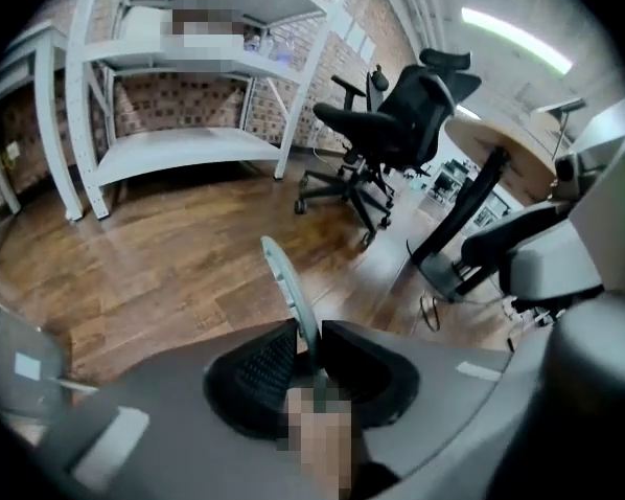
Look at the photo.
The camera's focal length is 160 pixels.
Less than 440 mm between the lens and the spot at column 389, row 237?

no

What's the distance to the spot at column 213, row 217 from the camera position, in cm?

I'd say 54.7 cm.

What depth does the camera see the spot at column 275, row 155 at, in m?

Looks like 0.799 m.

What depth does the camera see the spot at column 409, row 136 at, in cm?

That's 46.9 cm.

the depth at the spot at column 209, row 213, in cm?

Depth: 55.0 cm.

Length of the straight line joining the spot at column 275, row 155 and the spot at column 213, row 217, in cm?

Somewhere around 51.4 cm.

